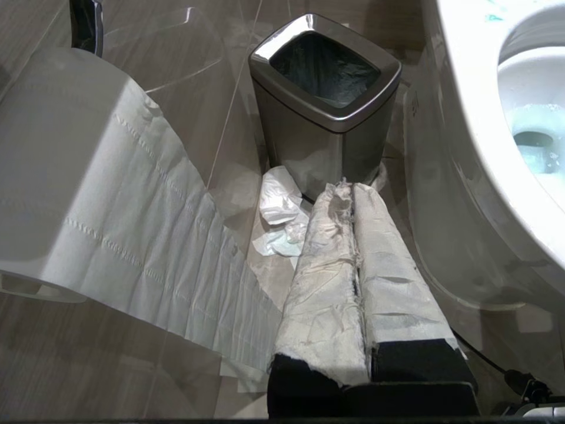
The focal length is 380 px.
What's the camera depth reading for the toilet paper roll at (52, 176)? -> 15.8 cm
please estimate depth for point (372, 141) -> 67.8 cm
Give me the depth of point (455, 88). -> 42.3 cm
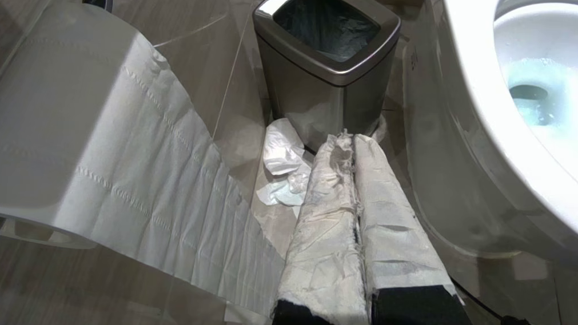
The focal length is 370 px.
What's the camera depth reading for the toilet paper roll at (61, 116)? -> 15.9 cm
please estimate depth for point (486, 171) -> 37.6 cm
Give me the depth of point (266, 66). -> 70.6 cm
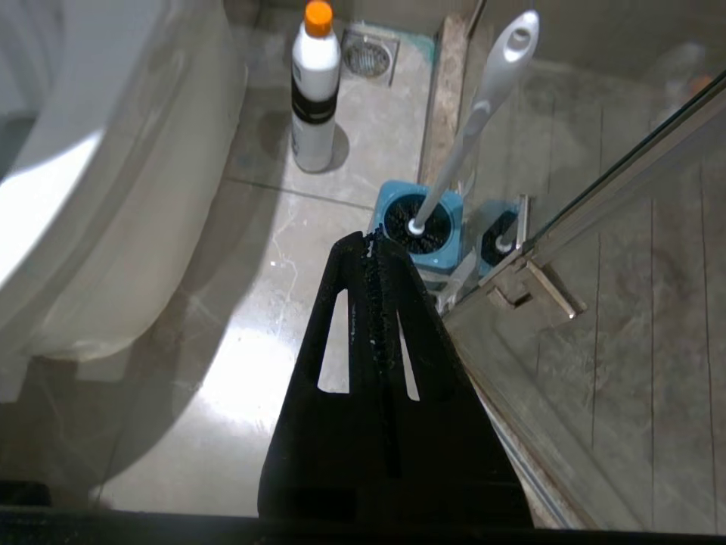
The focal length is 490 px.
What's the camera depth reading for the bowl at (23, 212)? -> 27.7 cm
please estimate depth for the cleaner at (314, 91) -> 57.8 cm
Give me the depth of the toilet brush at (484, 98). -> 37.1 cm
